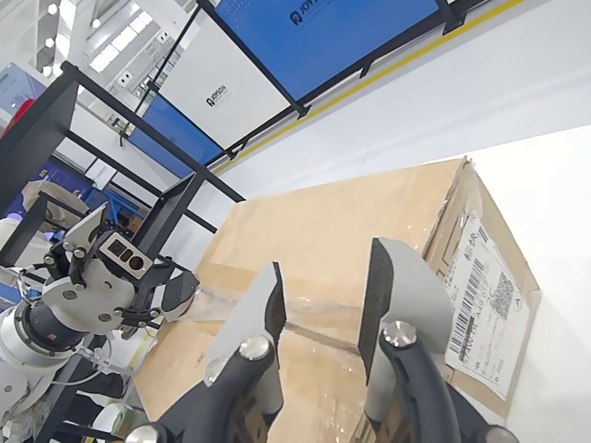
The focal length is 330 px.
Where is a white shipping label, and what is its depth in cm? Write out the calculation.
Location: (491, 309)
Edges: (487, 235), (487, 385)
Size in the image = 385 - 235 = 150 px
Actual size ≈ 10.0 cm
Depth = focal length · actual size / size in the image = 330 · 10.0 / 150 = 22.0 cm
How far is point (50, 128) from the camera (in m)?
0.711
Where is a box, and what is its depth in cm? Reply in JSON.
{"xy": [320, 232], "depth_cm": 23.9}
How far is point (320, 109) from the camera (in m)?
2.456
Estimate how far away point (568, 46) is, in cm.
122.2
